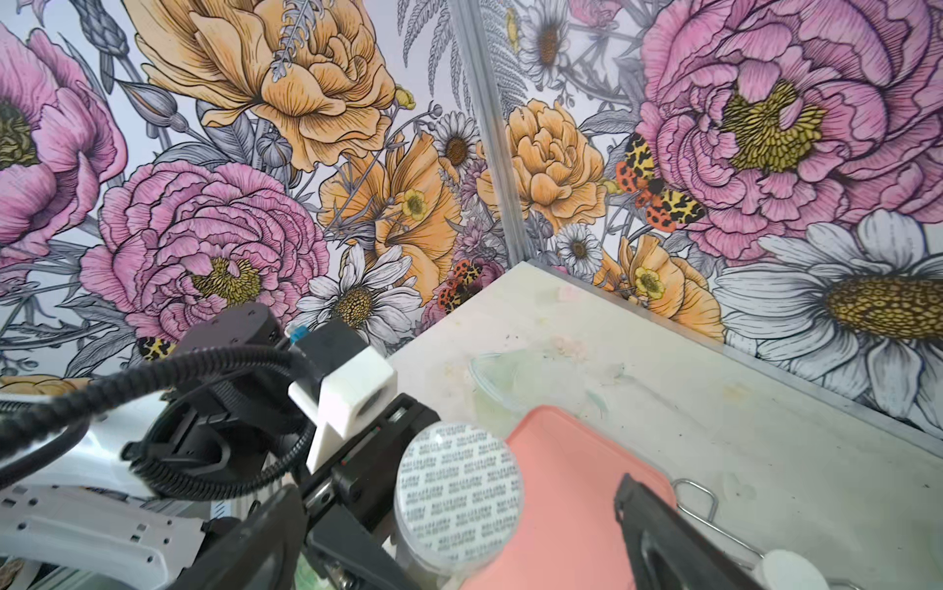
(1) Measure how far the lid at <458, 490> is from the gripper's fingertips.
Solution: The lid at <458, 490> is 0.038 m away.
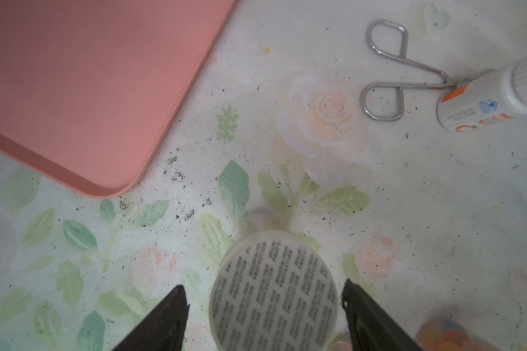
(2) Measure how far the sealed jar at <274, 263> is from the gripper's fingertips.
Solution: The sealed jar at <274, 263> is 0.014 m away.
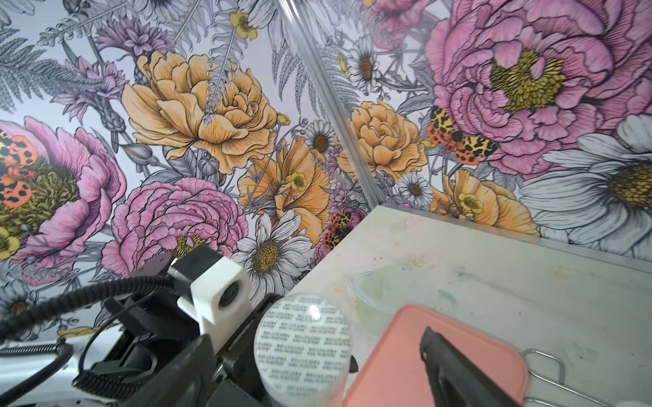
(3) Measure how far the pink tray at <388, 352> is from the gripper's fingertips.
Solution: The pink tray at <388, 352> is 0.440 m away.
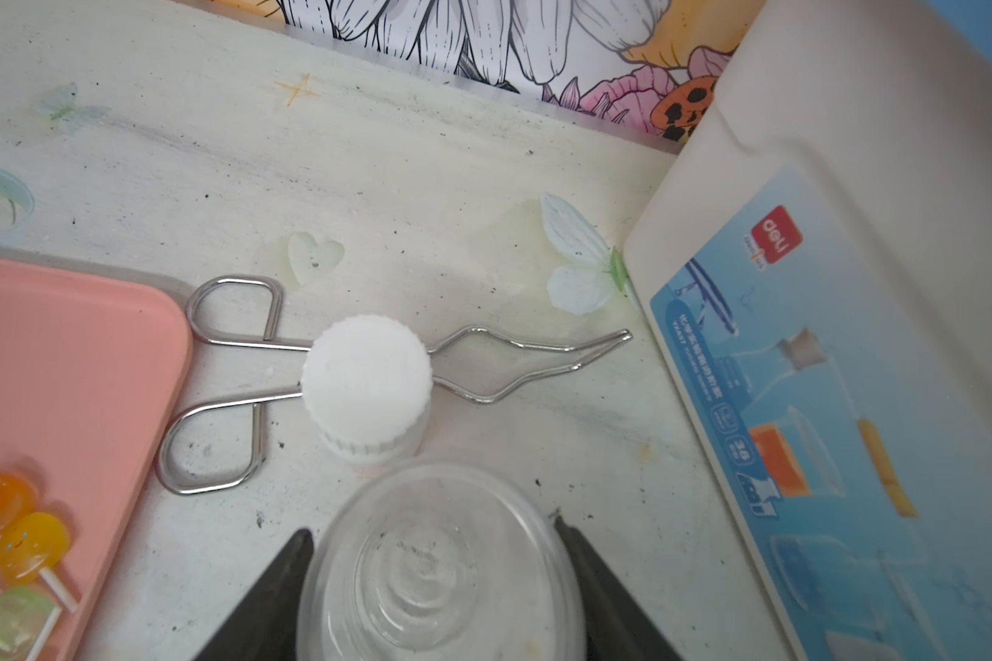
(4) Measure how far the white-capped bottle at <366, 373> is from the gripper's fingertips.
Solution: The white-capped bottle at <366, 373> is 0.053 m away.
